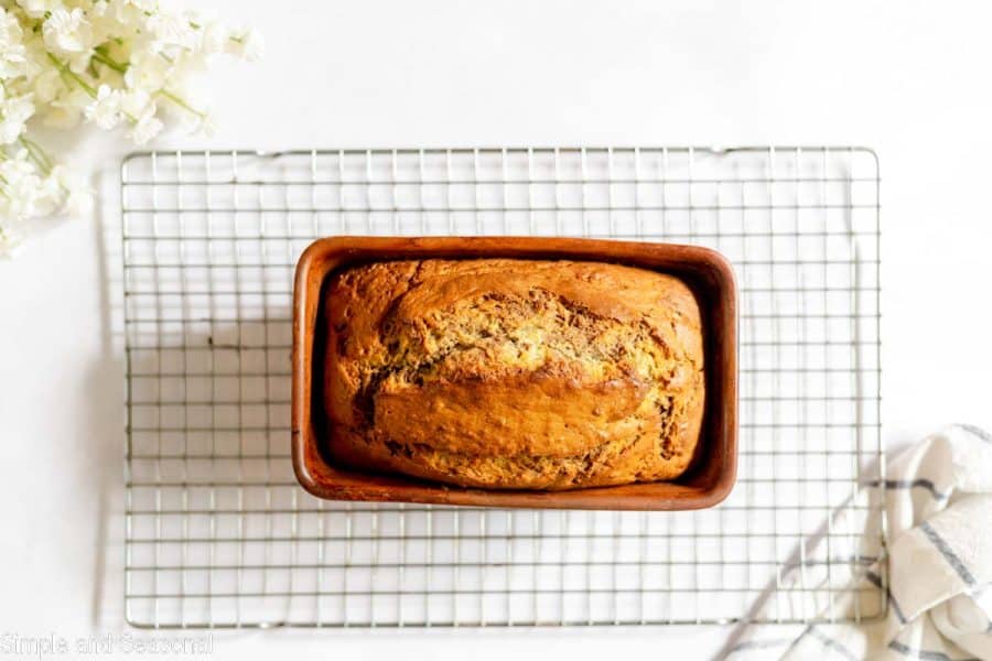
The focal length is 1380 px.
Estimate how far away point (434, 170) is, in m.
0.85
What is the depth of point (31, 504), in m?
0.85
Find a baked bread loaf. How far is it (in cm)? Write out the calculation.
Position in the image: (511, 371)
Opposite edges: (326, 361), (700, 381)
Apparent size = sqrt((700 - 326)**2 + (381 - 361)**2) = 375 px
Actual size ~ 19.6 cm
Distance from the camera = focal length * actual size / apparent size = 1380 * 19.6 / 375 = 72.1 cm
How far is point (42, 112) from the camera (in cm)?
84.1
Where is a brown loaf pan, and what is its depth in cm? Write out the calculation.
Position in the image: (606, 498)
Opposite edges: (295, 366), (735, 379)
Apparent size = sqrt((735 - 295)**2 + (379 - 366)**2) = 440 px
Actual size ~ 23.7 cm
Distance from the camera = focal length * actual size / apparent size = 1380 * 23.7 / 440 = 74.3 cm
